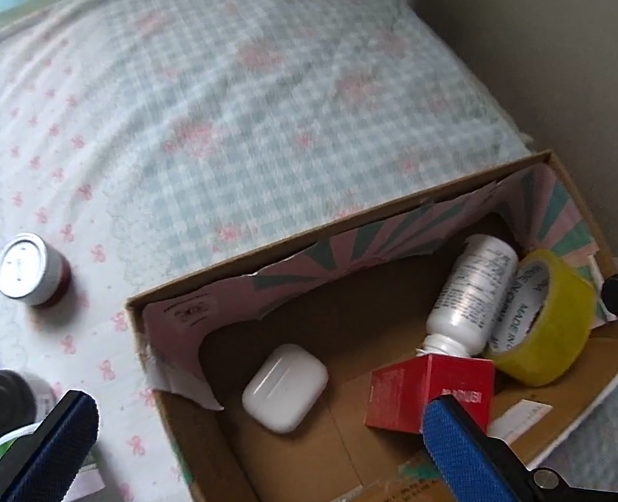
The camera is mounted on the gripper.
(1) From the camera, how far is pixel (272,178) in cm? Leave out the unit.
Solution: 32.0
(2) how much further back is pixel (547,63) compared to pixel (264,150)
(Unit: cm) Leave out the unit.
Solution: 13.3
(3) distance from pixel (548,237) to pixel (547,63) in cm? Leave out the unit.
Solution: 37.2
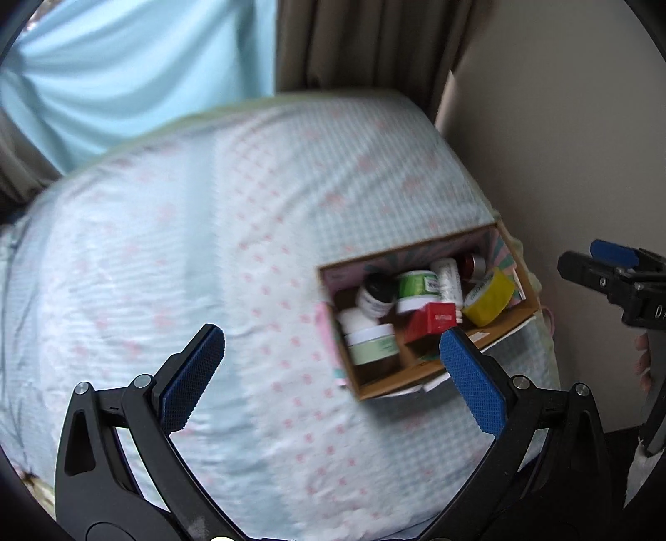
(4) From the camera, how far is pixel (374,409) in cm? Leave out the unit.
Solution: 32.8
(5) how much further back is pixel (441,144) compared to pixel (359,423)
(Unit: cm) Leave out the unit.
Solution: 25.4
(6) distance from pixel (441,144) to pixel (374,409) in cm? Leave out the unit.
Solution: 60.8
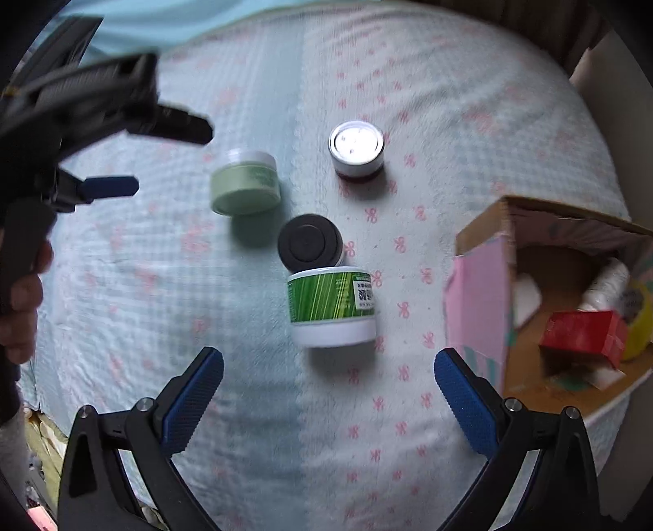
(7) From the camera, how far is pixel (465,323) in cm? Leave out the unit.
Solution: 17.8
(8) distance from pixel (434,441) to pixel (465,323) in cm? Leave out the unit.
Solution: 13.3
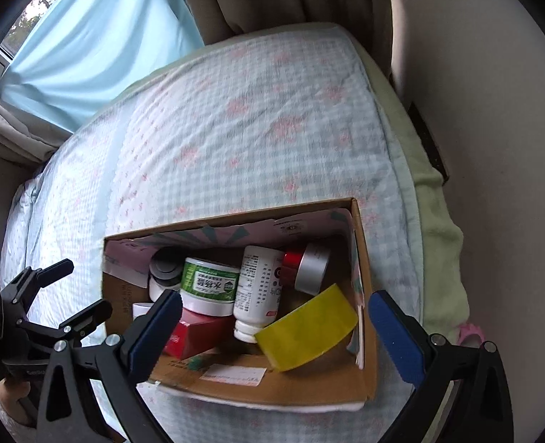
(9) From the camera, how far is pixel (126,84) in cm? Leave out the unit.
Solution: 70.8
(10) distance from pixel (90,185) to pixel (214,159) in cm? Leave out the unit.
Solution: 41.6
